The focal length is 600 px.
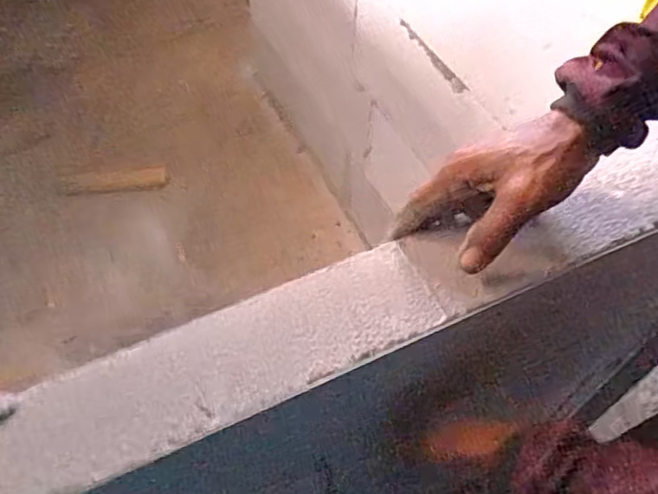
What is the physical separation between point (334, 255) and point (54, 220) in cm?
70.3

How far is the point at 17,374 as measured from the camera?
148.8 centimetres

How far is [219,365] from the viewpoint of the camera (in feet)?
1.253

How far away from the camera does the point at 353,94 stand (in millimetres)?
1180

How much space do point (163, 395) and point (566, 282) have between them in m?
0.285

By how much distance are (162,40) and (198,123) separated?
0.224 metres

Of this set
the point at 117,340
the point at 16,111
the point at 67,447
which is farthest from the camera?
the point at 117,340

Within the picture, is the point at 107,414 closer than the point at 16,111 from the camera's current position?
Yes

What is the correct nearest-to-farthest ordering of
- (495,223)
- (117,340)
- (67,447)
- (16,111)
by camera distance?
(67,447)
(495,223)
(16,111)
(117,340)

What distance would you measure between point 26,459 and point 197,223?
1.312 m

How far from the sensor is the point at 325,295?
16.27 inches

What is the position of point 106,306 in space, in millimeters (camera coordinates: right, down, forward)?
(-592, 158, 1604)

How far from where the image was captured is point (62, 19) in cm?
140.3

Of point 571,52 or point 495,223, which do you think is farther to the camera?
point 571,52

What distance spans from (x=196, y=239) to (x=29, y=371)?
20.68 inches

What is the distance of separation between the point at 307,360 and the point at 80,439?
0.143 m

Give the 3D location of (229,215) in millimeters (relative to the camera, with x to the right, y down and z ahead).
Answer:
(-267, -85, 1620)

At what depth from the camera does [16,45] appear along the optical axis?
138.2 centimetres

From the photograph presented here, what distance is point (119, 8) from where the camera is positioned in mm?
1430

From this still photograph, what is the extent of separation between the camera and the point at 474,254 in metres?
0.405

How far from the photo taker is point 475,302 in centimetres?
41.0

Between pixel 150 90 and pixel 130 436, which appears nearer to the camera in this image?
pixel 130 436

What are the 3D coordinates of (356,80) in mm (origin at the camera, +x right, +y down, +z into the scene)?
(52, -319, 1151)
